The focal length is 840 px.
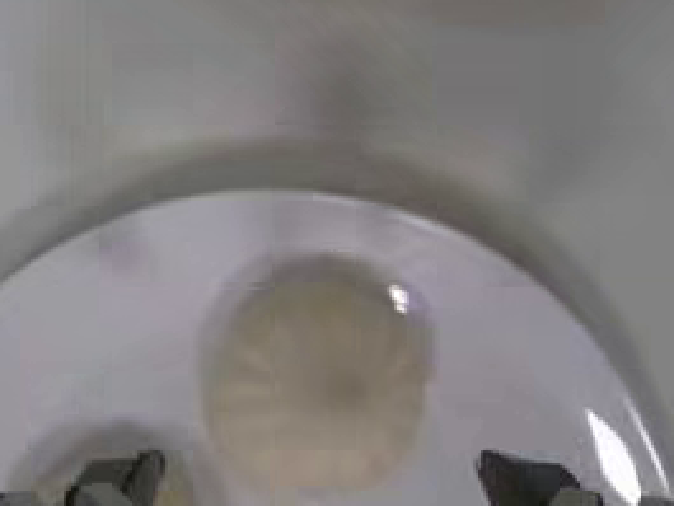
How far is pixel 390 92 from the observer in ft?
1.084

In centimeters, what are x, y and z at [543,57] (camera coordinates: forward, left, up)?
(34.4, -8.3, 7.9)

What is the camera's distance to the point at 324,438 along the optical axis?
311 millimetres

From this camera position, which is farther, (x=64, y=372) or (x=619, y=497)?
(x=619, y=497)

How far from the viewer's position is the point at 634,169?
34.8 cm

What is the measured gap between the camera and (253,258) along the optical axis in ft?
0.967

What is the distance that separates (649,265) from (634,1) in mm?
109

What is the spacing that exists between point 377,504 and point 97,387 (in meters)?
0.114

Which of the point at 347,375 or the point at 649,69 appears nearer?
the point at 347,375

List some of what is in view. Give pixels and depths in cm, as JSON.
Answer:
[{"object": "baozi", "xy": [321, 372], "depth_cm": 31.0}]

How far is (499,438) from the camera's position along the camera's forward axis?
323mm

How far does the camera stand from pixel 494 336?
317mm

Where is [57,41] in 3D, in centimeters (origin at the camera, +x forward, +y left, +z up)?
(30.9, 10.6, 7.9)

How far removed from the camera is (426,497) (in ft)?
1.045

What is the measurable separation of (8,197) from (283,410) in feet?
0.423

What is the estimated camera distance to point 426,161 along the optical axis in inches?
13.06

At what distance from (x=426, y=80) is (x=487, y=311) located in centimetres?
9.5
